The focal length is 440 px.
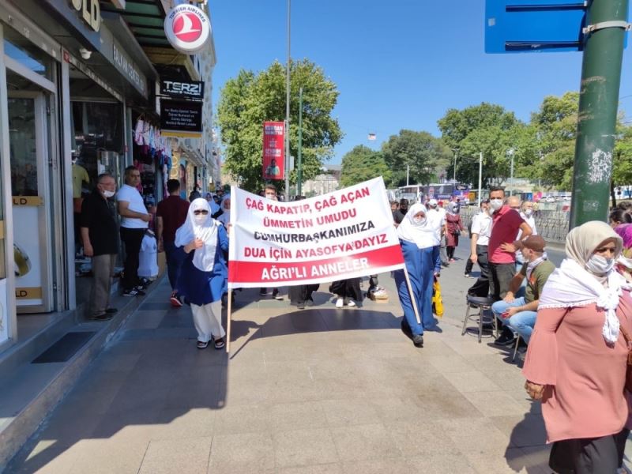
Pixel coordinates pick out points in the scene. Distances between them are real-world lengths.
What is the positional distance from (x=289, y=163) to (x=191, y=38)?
684 inches

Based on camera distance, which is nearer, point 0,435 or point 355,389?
point 0,435

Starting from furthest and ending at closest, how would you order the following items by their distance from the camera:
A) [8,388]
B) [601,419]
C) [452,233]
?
[452,233], [8,388], [601,419]

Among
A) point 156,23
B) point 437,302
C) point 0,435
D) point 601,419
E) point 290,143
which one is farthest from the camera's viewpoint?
point 290,143

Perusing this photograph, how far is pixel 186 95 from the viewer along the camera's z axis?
968 centimetres

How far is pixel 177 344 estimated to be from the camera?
5.14 meters

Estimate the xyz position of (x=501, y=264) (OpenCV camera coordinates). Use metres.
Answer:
(2.28, 0.34, 5.47)

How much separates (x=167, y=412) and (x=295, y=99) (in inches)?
1125

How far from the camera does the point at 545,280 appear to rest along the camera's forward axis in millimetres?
4008

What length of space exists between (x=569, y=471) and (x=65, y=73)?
19.8 ft

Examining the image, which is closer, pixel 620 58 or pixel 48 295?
pixel 620 58

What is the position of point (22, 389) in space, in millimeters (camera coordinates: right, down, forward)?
(-2236, 1159, 3379)

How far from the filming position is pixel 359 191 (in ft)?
17.4

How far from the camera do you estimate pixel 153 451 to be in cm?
296

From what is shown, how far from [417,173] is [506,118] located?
16.6 meters

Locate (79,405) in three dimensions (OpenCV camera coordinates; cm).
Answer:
(-192, 137, 359)

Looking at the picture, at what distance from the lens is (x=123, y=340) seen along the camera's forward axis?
17.1ft

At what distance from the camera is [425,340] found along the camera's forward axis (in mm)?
5422

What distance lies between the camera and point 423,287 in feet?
17.9

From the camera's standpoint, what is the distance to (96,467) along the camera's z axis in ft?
9.16

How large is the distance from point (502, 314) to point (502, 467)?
2.07 metres

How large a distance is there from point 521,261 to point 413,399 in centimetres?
428

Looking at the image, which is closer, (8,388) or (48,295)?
(8,388)
